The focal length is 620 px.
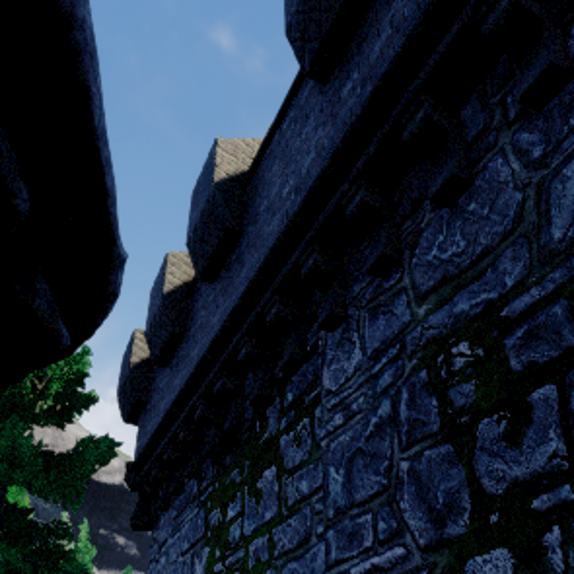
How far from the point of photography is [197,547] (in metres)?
9.15

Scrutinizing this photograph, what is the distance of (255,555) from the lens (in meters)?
6.95

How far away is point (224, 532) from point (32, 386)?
7442 mm

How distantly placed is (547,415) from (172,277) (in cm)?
925

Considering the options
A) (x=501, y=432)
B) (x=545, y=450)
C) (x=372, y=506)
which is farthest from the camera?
(x=372, y=506)

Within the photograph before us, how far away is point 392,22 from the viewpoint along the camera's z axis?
5914mm

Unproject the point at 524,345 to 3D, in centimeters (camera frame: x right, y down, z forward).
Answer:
(148, 38, 385)

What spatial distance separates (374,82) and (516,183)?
2064 millimetres

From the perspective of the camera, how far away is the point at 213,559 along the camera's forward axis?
833 centimetres

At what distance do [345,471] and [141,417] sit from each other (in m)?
9.34

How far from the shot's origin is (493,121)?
16.0ft

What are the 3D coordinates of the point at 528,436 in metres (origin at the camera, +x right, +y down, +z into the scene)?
(1.43, 0.90, 3.59)

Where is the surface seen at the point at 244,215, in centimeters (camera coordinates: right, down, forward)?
(-62, -100, 935)

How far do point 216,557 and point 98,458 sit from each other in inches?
217

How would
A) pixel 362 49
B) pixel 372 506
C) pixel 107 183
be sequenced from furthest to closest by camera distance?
pixel 362 49, pixel 372 506, pixel 107 183

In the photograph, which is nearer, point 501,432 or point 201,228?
point 501,432

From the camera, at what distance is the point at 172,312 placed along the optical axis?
11492 millimetres

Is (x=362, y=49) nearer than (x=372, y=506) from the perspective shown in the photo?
No

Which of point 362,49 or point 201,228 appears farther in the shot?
point 201,228

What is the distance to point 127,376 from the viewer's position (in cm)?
1377

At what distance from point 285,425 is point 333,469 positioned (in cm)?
149

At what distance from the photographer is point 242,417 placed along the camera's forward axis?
8596 millimetres

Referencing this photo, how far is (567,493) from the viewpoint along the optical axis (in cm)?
321
